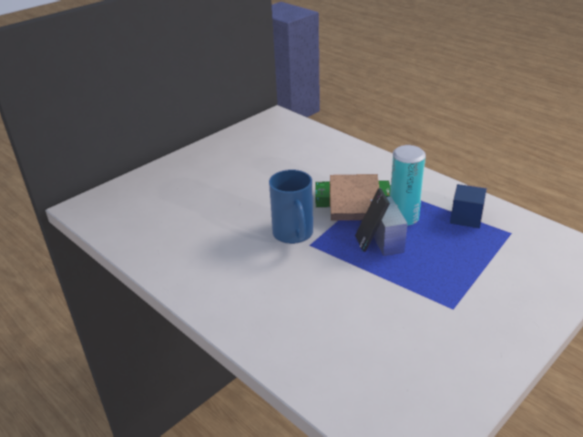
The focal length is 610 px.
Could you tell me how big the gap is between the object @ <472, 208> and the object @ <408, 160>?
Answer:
2.1in.
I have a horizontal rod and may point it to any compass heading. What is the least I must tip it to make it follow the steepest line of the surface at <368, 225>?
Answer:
68°.
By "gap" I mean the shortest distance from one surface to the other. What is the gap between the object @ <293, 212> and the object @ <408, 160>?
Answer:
5.3in.
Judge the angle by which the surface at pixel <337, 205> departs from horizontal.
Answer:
29°.
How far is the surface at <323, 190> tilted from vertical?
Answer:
90°.
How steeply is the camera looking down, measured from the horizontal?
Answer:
36°.
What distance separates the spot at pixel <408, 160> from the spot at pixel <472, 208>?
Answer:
5.7in.
